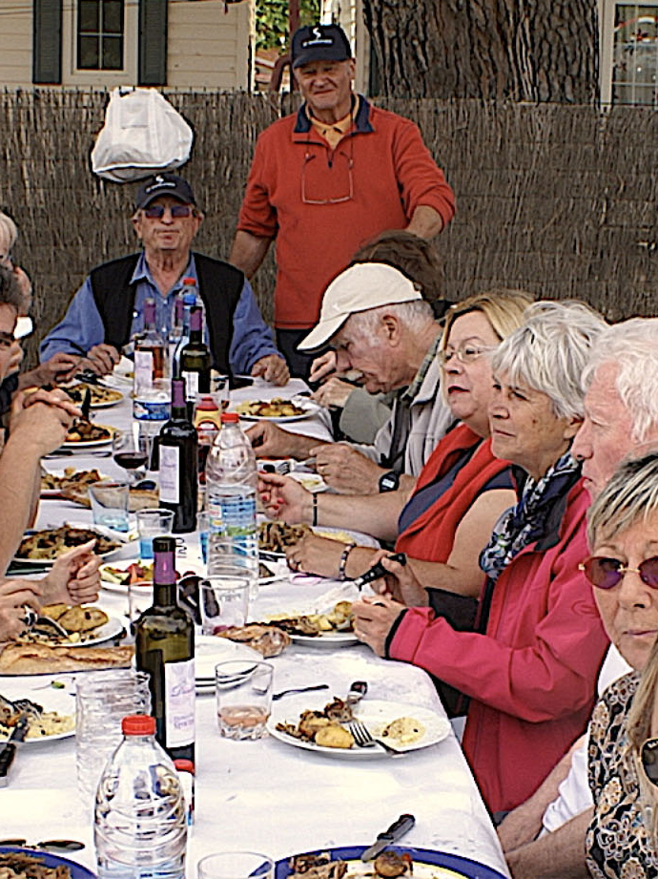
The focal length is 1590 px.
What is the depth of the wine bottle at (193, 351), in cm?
525.4
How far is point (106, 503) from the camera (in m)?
3.85
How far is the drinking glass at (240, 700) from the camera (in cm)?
241.4
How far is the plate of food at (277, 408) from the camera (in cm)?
535.5
